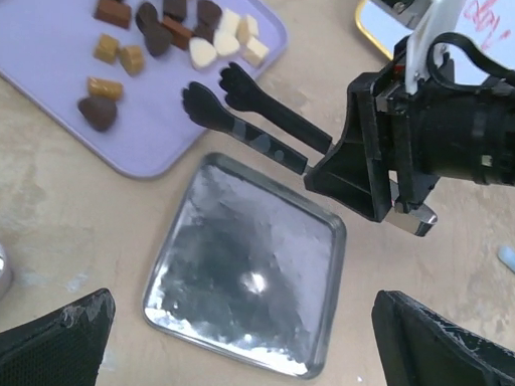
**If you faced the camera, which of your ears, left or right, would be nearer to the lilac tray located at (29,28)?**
right

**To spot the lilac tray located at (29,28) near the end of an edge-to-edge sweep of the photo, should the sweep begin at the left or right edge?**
right

